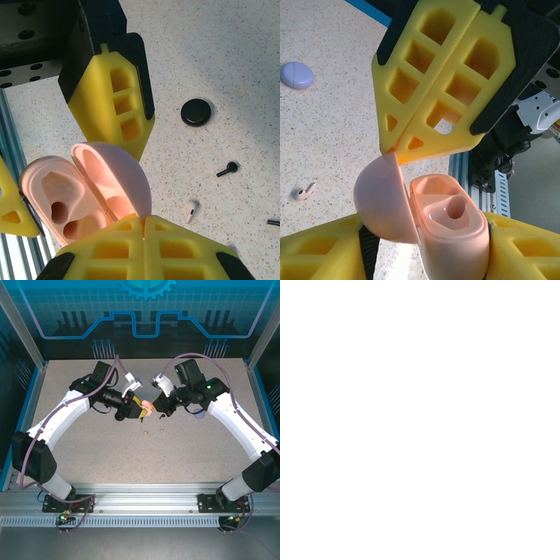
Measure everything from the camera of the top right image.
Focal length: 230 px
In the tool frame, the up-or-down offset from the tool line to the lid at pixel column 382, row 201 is 0.025 m up.
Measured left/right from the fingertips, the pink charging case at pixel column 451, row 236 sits 0.007 m right.
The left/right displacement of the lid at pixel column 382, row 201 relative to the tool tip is 0.013 m left.
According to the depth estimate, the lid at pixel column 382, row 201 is 0.068 m from the camera.
